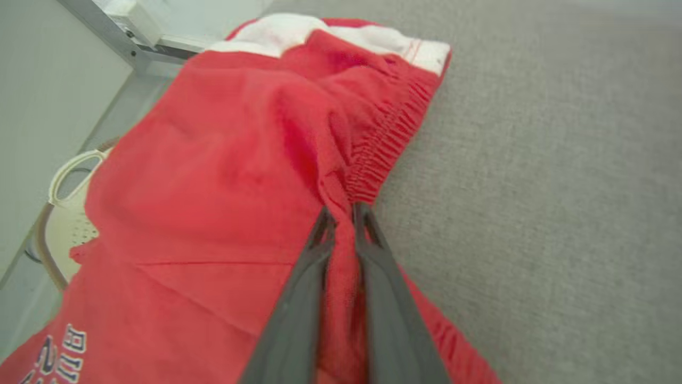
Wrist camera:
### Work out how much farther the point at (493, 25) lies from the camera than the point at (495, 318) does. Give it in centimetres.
5.2 cm

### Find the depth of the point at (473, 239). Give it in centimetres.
10.4 cm

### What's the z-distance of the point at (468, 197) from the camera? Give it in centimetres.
11.0 cm

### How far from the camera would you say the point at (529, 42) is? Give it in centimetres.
13.7 cm

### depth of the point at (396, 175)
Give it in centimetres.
11.8 cm

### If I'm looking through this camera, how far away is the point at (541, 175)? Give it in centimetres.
10.9 cm

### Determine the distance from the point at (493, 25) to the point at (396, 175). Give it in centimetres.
11.4 cm

